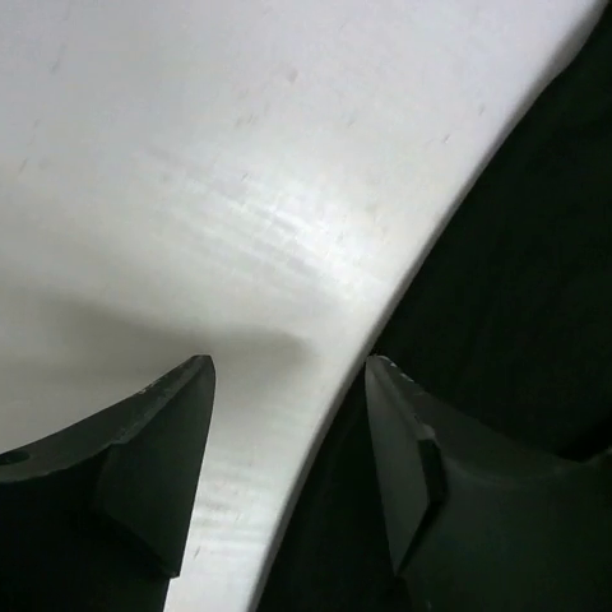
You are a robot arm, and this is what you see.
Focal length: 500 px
Depth to the black fabric near (557, 315), please. (Unit: cm)
21.7
In the photo, does the black fabric near (557, 315) appear to the left of the hand?
no
